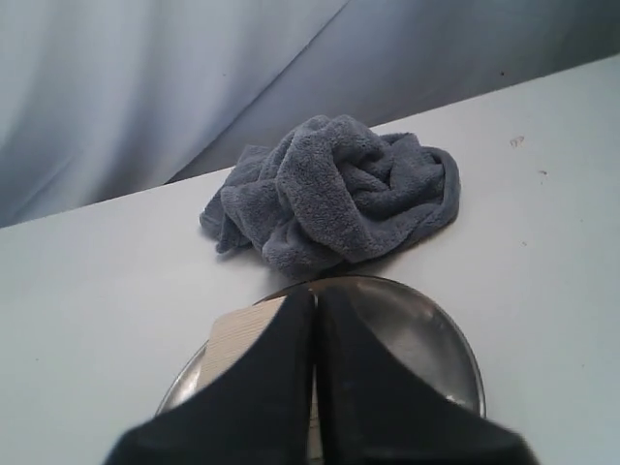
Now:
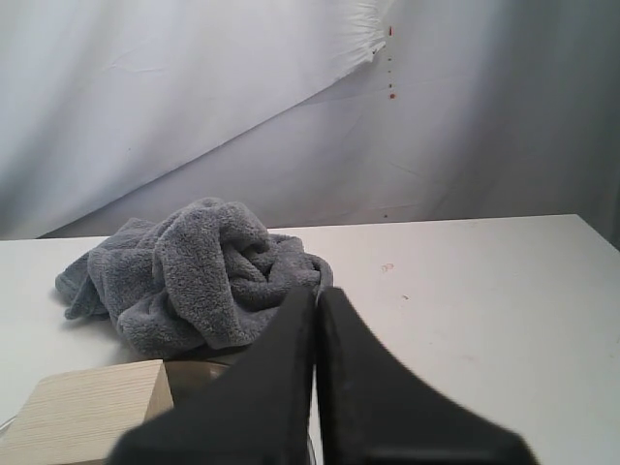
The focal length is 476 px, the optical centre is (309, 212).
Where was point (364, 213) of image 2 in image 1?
[478, 78]
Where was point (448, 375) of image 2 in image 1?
[606, 251]
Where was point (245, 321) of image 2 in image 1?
[377, 232]
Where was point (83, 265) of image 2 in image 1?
[219, 203]
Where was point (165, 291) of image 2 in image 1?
[296, 220]
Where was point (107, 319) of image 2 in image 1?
[252, 247]
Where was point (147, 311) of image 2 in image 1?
[285, 240]
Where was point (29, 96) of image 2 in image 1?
[123, 49]
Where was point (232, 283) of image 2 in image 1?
[356, 198]
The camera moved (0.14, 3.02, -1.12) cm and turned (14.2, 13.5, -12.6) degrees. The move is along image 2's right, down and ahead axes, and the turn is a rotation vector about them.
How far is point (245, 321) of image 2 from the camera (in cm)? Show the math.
In image 1: (377, 232)
Lens distortion: small
Without the rotation = (377, 232) rotated by (-14.2, -13.5, 12.6) degrees = (245, 356)
Disparity in y = 356 - 321 = 35 px
Pixels from centre = 356 - 212 = 144 px
Depth = (focal length * move down - pixels from centre * move ahead) / disparity = (476 * 3.02 - 144 * (-1.12)) / 35 = (1437.52 - (-161.28)) / 35 = 1598.8 / 35 = 45.7 cm
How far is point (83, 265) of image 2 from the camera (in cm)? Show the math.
In image 1: (219, 203)
Lens distortion: small
Without the rotation = (219, 203) rotated by (-14.2, -13.5, 12.6) degrees = (83, 291)
Disparity in y = 291 - 265 = 26 px
Pixels from centre = 291 - 212 = 79 px
Depth = (focal length * move down - pixels from centre * move ahead) / disparity = (476 * 3.02 - 79 * (-1.12)) / 26 = (1437.52 - (-88.48)) / 26 = 1526 / 26 = 58.7 cm
